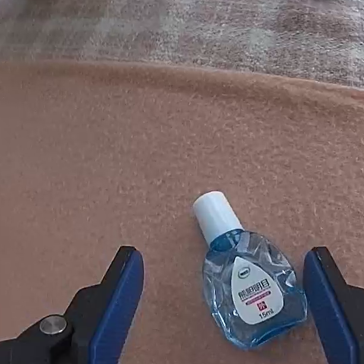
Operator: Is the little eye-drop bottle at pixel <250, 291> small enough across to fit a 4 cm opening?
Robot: yes
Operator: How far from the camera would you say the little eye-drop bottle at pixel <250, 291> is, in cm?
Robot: Looking through the camera, the little eye-drop bottle at pixel <250, 291> is about 10.9 cm away.
